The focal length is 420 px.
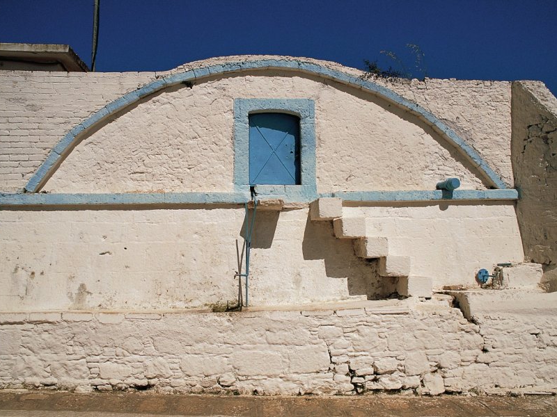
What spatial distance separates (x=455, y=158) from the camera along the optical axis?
669cm

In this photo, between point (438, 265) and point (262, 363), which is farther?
point (438, 265)

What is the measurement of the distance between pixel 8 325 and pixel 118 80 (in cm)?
370

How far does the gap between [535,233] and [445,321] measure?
225 centimetres

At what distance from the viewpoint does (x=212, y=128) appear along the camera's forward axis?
635 cm

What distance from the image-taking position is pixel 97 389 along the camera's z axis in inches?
204

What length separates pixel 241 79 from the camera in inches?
257

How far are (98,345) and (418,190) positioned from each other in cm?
499

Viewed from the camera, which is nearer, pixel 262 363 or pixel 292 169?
pixel 262 363

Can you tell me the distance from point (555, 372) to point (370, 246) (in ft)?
9.28

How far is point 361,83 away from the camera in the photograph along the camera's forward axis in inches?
260

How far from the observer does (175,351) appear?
5200mm

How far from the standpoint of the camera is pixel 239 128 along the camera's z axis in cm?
637

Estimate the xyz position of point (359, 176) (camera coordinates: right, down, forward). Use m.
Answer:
(1.25, -0.49, 6.47)

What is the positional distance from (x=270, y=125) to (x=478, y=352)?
431cm

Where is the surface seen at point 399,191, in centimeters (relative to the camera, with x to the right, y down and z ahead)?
(184, -26, 637)

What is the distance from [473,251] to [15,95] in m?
7.21

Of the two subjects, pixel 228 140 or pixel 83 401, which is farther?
pixel 228 140

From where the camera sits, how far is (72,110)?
622cm

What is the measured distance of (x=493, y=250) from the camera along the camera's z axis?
6412 mm

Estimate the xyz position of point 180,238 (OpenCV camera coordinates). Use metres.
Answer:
(-1.38, 0.42, 5.95)
